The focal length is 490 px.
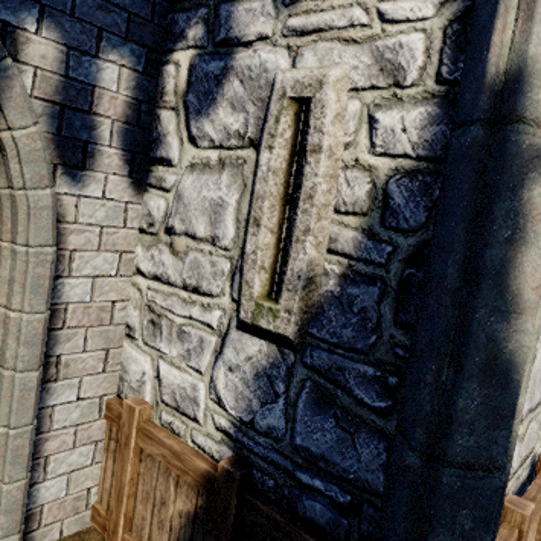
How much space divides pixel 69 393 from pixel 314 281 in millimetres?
2090

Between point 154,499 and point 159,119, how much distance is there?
8.80ft

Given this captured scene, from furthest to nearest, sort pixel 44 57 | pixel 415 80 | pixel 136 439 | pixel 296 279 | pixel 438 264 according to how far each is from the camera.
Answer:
pixel 136 439 > pixel 44 57 > pixel 296 279 > pixel 415 80 > pixel 438 264

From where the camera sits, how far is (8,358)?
9.79 feet

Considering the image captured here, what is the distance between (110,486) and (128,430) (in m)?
0.62

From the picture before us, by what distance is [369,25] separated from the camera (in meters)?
2.42

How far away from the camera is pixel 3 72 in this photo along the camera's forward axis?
258 cm

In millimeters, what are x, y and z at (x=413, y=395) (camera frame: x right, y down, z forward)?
(617, 532, 2090)

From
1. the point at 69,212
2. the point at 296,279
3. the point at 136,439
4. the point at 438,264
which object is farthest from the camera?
the point at 136,439

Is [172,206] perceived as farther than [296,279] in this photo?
Yes

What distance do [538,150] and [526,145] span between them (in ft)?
0.17

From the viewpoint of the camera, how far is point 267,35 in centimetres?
287

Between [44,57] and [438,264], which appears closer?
[438,264]

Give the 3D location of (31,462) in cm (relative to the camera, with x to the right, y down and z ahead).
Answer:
(-154, 123, 324)

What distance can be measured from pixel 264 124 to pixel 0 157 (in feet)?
4.97

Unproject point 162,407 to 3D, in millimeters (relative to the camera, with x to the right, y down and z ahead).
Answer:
(-756, 958, 3497)

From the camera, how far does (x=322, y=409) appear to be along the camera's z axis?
8.54 feet

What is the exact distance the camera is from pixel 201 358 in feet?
10.6

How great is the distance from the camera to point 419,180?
225 cm

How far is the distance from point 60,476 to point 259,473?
168cm

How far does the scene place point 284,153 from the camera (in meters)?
2.74

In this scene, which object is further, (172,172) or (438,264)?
(172,172)

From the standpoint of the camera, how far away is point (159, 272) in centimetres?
354
